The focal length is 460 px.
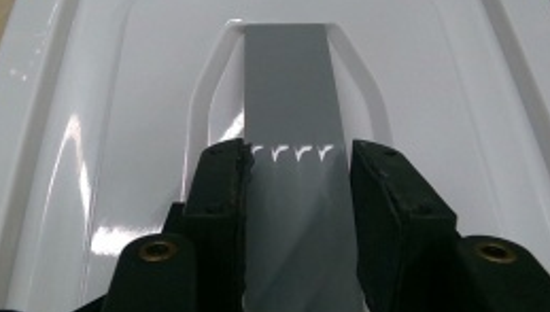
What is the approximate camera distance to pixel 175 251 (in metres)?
0.069

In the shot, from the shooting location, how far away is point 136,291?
61 mm

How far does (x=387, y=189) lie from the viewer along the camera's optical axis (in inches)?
3.19

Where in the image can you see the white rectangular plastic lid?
[128,62]

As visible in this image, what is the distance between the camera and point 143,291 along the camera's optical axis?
0.061 m

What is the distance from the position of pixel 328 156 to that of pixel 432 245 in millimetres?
33

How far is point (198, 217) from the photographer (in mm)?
74

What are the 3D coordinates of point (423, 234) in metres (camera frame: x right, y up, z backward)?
(0.023, -0.012, -0.073)

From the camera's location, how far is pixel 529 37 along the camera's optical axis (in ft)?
0.474

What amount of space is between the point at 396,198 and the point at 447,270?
0.014 m

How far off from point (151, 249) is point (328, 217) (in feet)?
0.128

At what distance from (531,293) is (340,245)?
38mm

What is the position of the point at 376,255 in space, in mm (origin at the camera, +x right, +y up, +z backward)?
(18, -18, -83)

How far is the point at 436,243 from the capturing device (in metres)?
0.074

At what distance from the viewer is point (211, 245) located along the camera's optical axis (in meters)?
0.075
